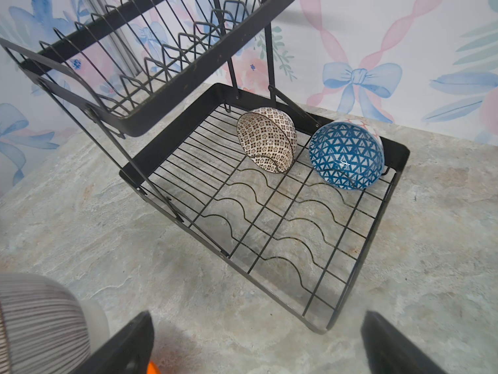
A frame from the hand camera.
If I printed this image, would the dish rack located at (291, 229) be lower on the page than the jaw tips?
No.

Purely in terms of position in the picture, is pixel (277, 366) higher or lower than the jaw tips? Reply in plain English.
In the picture, pixel (277, 366) appears lower than the jaw tips.

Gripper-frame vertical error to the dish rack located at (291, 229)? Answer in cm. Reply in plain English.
The up/down offset of the dish rack located at (291, 229) from the tool axis, in the tool frame, is 12.0 cm down.

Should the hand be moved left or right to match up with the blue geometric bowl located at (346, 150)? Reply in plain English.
Relative to the end effector, the blue geometric bowl located at (346, 150) falls on the right.

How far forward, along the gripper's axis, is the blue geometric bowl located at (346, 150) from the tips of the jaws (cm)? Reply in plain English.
In the gripper's forward direction, the gap from the tips to the blue geometric bowl located at (346, 150) measures 27.6 cm.

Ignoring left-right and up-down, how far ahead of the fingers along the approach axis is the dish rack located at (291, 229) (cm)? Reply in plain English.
In the gripper's forward direction, the gap from the tips to the dish rack located at (291, 229) measures 23.9 cm.

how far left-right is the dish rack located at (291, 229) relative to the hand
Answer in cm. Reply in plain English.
In the left-right direction, the dish rack located at (291, 229) is displaced from the claw by 5.8 cm to the right.

